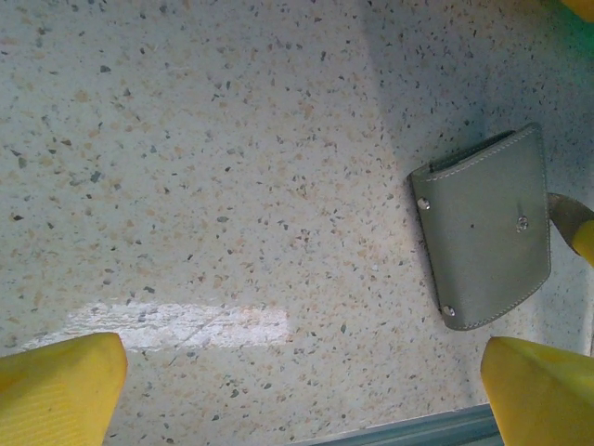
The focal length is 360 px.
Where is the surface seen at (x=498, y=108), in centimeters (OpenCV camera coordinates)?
(12.5, -7.1, 22.2)

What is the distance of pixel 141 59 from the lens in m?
0.121

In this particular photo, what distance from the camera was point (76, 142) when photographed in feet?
0.382

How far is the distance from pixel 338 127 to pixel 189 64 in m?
0.069

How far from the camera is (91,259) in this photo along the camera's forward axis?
12.4cm

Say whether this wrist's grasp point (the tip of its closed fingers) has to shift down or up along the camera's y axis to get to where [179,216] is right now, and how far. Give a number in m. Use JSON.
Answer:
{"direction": "up", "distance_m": 0.036}

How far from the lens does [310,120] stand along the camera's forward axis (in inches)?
6.21

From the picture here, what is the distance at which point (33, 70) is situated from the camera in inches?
4.24

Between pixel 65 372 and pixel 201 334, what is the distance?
80 mm

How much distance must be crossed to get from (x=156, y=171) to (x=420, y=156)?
0.136m

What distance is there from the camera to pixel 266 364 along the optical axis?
0.553 feet

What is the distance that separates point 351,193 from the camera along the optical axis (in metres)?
0.176

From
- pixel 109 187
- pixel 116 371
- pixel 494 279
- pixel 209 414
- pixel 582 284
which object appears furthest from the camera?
pixel 582 284

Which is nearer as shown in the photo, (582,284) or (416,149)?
(416,149)

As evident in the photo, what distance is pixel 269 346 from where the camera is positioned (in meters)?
0.168

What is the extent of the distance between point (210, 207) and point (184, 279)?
0.030 meters

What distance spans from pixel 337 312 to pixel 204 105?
117mm

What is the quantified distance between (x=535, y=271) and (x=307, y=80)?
19.1 cm

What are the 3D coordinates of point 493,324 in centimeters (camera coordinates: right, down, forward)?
(14.4, 7.5, 26.2)

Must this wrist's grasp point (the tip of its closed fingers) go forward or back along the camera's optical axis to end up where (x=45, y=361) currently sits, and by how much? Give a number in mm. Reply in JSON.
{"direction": "back", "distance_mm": 19}

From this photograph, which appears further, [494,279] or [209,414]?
[494,279]

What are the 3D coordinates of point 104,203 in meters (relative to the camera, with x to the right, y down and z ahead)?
(-0.066, -0.006, 0.123)

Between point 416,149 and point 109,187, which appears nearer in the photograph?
point 109,187

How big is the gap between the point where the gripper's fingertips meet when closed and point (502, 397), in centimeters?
4.9

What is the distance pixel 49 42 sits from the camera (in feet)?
0.356

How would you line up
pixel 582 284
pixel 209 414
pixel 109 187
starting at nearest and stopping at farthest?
1. pixel 109 187
2. pixel 209 414
3. pixel 582 284

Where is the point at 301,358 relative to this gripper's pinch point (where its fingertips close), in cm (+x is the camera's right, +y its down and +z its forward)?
(0.1, 3.3, 8.5)
